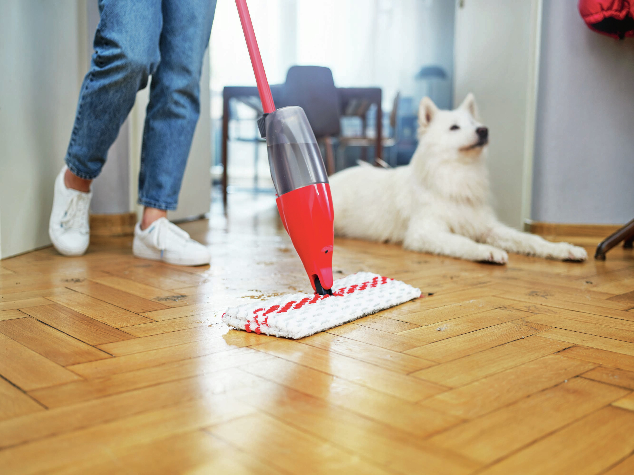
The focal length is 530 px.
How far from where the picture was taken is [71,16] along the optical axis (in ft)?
5.90

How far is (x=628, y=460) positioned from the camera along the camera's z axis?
0.46 metres

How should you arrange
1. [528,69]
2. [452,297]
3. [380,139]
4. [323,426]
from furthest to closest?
[380,139] > [528,69] > [452,297] > [323,426]

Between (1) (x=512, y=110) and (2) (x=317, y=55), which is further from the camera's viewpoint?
(2) (x=317, y=55)

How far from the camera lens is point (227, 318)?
2.78ft

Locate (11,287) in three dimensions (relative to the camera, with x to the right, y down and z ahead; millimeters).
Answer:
(-632, 104, 1102)

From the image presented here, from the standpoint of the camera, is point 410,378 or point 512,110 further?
point 512,110

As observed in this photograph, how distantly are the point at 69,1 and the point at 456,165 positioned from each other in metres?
1.44

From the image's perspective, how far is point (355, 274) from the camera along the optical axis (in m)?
1.12

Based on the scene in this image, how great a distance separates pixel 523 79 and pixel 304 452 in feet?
7.33

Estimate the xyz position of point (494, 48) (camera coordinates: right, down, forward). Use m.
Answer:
(0.81, -0.87, 2.45)

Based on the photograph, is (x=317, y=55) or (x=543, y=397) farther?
(x=317, y=55)

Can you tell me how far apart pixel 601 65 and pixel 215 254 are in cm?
169

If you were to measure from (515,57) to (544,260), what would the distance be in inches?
45.0

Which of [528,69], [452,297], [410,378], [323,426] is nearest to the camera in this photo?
[323,426]

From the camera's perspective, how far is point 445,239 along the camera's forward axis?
1.75 m

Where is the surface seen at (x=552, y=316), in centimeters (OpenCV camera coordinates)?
(42, 14, 95)

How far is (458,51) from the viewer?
8.70 feet

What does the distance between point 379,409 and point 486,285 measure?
0.76 m

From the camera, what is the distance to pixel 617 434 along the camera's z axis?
0.51 meters

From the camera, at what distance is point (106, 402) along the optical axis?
56 centimetres

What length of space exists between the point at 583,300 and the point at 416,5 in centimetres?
550

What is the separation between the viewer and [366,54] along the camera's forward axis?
583 cm
